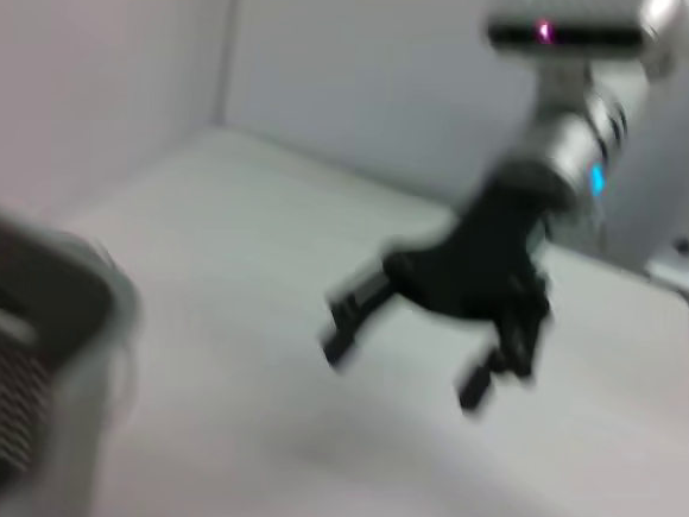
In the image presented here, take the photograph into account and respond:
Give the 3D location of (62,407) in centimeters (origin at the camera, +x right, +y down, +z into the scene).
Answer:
(-10.4, 5.5, 27.1)

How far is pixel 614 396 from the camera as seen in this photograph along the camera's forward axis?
0.58 metres

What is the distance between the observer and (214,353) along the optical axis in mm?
523

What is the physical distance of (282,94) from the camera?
0.83 metres

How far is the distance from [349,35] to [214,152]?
192 millimetres

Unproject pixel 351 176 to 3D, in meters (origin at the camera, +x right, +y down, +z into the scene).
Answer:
(0.007, -0.089, 0.780)

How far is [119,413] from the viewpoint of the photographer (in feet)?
1.52

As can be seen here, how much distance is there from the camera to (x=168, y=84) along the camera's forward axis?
0.75 metres

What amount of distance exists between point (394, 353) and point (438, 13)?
0.37 m

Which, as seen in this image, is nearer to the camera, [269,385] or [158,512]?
[158,512]

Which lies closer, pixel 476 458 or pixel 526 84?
pixel 476 458

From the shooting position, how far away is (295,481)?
0.45m

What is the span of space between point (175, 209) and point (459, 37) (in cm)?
33.8

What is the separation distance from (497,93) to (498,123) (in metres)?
0.03

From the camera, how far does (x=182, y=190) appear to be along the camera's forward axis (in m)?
0.69

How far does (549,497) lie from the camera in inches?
19.22

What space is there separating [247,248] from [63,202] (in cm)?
16.4

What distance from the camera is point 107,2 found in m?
0.61

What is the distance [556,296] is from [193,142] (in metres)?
0.40

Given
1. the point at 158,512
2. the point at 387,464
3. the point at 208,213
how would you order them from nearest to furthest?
the point at 158,512 → the point at 387,464 → the point at 208,213

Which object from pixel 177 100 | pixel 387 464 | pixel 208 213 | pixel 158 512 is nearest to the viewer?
pixel 158 512

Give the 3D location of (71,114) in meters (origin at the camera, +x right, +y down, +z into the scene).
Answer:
(-0.233, -0.123, 0.624)

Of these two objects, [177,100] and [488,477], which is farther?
[177,100]
